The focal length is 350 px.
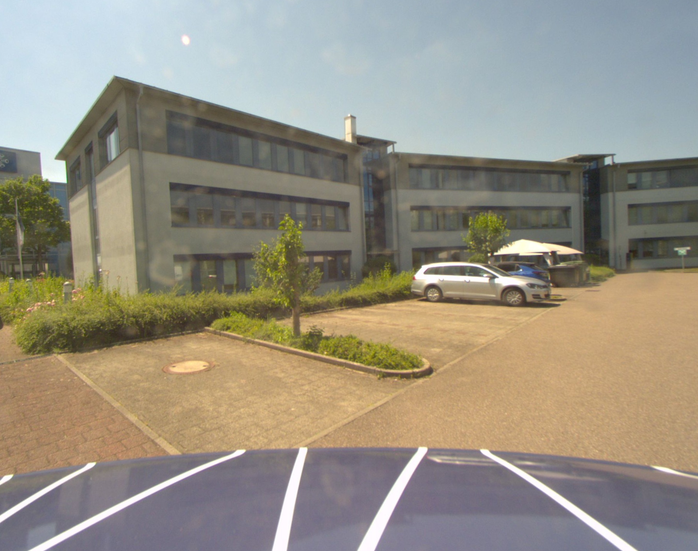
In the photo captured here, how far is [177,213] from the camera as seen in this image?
15.1 meters

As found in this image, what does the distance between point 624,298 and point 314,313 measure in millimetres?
12244

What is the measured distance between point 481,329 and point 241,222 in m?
12.8

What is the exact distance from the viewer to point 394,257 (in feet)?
88.5

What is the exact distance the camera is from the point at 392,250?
27.2 meters

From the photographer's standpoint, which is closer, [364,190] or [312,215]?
[312,215]

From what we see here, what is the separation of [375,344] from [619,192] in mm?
38739

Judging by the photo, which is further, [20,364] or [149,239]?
[149,239]

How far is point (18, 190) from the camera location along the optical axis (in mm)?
28102

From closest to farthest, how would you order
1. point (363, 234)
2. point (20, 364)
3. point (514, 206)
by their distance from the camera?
point (20, 364) < point (363, 234) < point (514, 206)

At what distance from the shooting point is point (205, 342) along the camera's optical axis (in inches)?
282

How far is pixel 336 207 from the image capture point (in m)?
23.2

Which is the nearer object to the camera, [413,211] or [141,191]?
[141,191]

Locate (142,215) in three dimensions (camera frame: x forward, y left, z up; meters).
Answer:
(13.54, 8.57, 2.47)

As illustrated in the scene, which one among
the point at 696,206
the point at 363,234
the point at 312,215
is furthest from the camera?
the point at 696,206

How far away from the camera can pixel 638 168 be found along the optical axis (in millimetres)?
36313

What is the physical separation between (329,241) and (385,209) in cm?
707

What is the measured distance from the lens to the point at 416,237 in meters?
27.8

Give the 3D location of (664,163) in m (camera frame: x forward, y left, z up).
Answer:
(36.27, -28.15, 10.20)

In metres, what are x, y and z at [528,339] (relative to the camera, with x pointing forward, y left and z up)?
(7.97, -3.64, -1.34)

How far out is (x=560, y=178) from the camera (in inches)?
1360

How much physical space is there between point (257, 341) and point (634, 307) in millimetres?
12056

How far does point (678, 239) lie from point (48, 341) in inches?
1858
